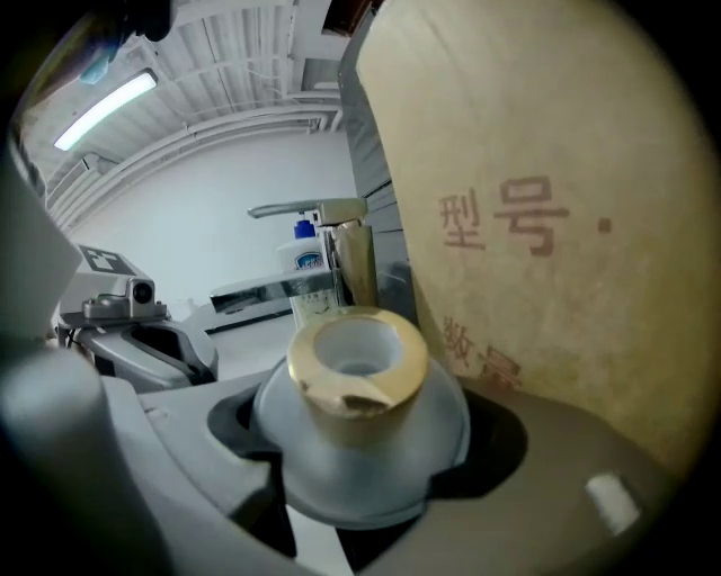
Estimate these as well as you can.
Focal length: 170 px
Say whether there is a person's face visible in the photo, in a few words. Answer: No, no face is visible.
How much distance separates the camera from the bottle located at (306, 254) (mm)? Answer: 230
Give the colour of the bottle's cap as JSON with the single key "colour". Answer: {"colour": "blue"}
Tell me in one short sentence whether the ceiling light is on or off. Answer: The ceiling light is on.
